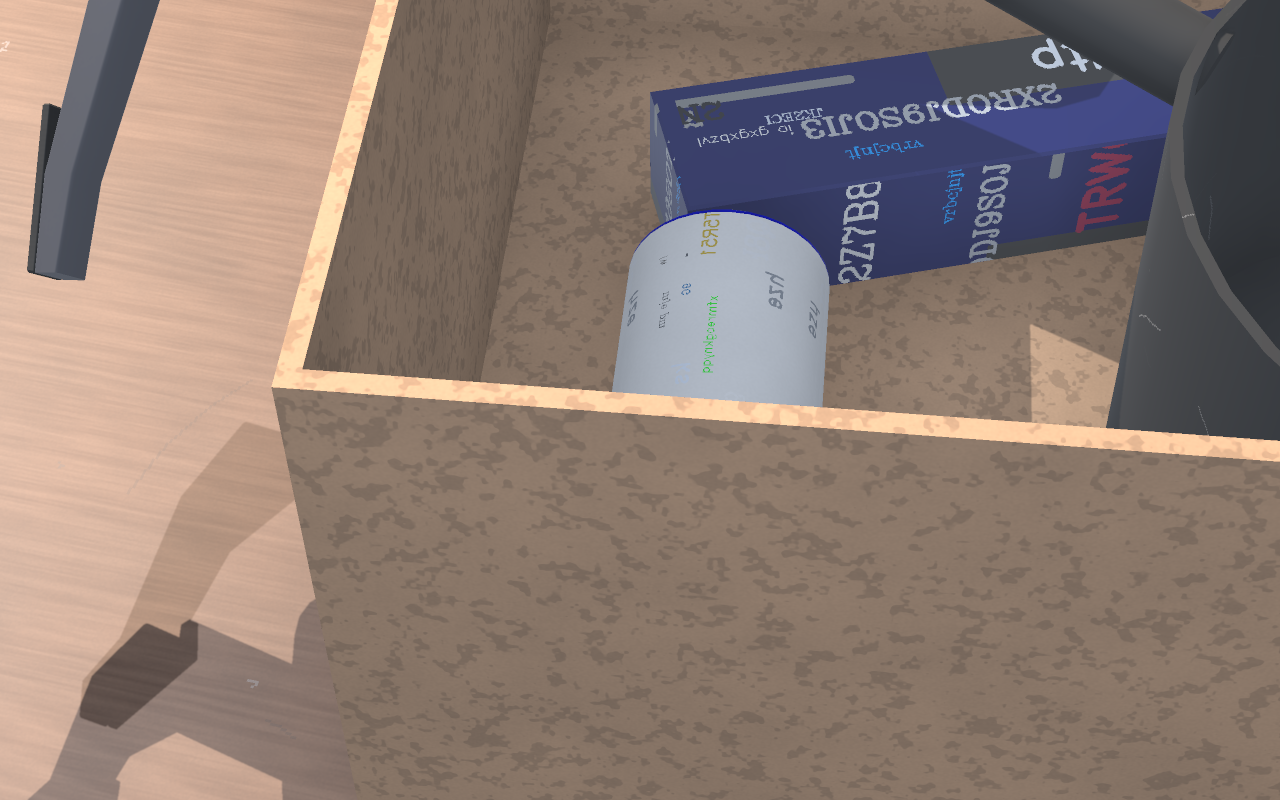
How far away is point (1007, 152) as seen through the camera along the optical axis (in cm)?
59.1

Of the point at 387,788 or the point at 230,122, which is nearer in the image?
the point at 387,788

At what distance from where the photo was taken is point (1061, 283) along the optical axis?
615mm

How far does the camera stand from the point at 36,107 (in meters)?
0.668

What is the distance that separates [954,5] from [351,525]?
0.339m

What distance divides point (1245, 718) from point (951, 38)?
0.312m

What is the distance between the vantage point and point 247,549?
1.842ft

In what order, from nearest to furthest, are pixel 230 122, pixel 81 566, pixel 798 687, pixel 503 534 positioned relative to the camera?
pixel 503 534
pixel 798 687
pixel 81 566
pixel 230 122

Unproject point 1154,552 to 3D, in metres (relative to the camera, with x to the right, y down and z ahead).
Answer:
(0.090, 0.027, 0.384)

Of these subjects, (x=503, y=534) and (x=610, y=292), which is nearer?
(x=503, y=534)

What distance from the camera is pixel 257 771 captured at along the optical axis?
0.520 meters

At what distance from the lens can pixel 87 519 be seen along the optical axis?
56.8 cm

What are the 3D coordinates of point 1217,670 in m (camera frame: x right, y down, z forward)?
(0.108, 0.051, 0.410)

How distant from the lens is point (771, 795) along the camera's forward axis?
1.517 ft

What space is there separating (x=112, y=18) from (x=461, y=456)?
0.146 metres

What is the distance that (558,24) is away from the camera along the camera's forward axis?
2.252 ft

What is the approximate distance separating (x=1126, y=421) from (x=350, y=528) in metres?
0.217
